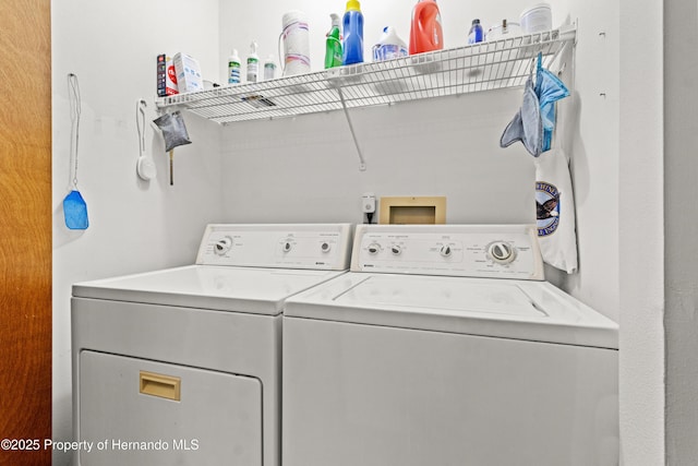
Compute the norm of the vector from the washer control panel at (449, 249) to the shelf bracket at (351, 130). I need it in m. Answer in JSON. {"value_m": 0.63}
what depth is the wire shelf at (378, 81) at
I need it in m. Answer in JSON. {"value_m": 1.45}
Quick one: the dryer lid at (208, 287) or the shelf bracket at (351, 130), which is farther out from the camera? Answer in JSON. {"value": "shelf bracket"}
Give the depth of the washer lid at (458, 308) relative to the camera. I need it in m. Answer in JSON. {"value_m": 0.91}
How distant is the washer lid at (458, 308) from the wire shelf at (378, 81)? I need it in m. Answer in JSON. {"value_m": 0.90}
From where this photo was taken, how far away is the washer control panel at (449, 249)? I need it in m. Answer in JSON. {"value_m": 1.39}
